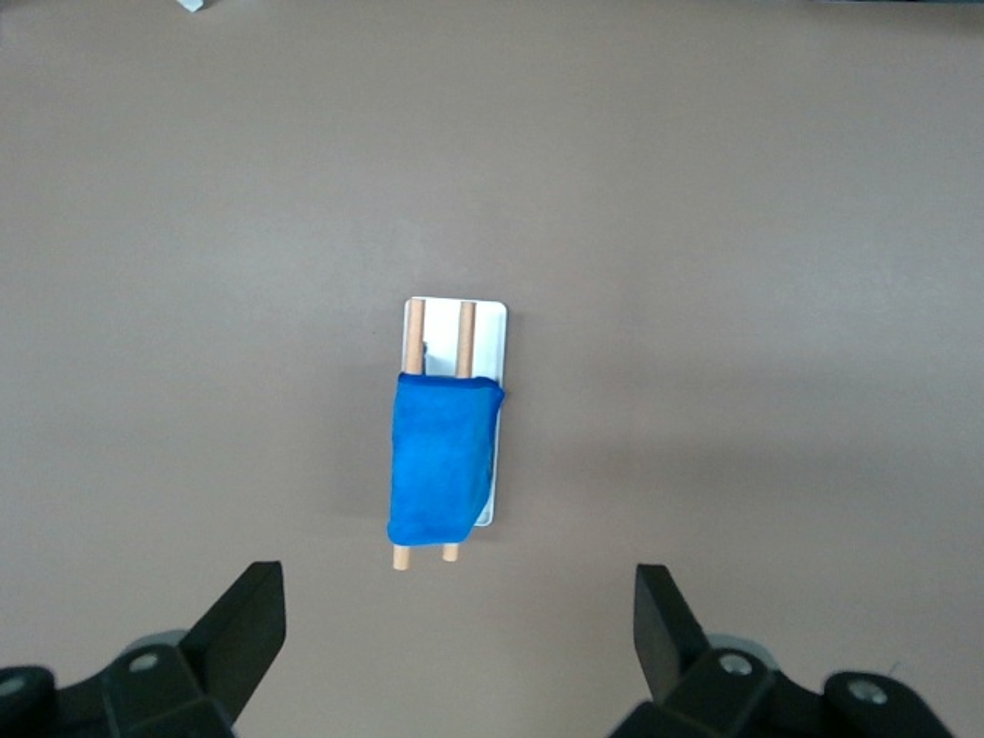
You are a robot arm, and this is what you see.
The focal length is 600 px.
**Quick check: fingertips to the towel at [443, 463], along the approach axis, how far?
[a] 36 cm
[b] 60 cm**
[a] 36 cm

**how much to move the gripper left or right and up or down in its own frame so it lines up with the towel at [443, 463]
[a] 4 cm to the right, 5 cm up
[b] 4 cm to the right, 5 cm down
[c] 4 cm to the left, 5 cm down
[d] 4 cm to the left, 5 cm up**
[c] 4 cm to the left, 5 cm down

